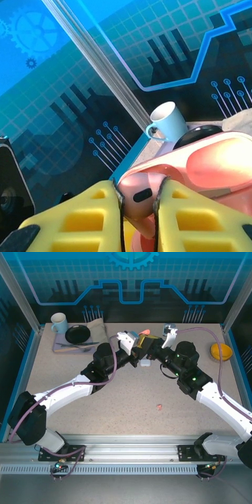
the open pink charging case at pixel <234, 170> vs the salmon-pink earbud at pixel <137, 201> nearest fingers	The salmon-pink earbud
